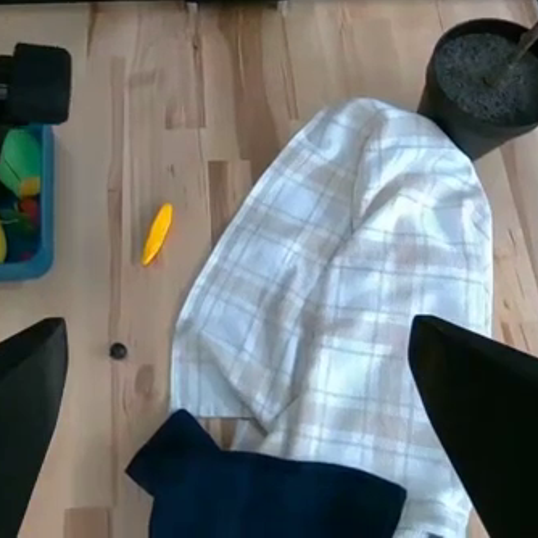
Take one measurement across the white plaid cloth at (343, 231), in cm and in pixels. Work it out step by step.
True size ≈ 32.8 cm
Edges: (317, 459), (358, 101)
Apparent size = √((358 − 317)² + (459 − 101)²) = 360 px
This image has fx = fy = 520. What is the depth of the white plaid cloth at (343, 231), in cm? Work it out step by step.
Distance = focal length × true size / apparent size = 520 × 32.8 / 360 = 47.4 cm
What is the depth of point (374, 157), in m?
0.498
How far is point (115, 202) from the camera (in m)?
0.529
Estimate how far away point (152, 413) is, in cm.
45.8
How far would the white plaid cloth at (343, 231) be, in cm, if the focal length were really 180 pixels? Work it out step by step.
Distance = focal length × true size / apparent size = 180 × 32.8 / 360 = 16.4 cm
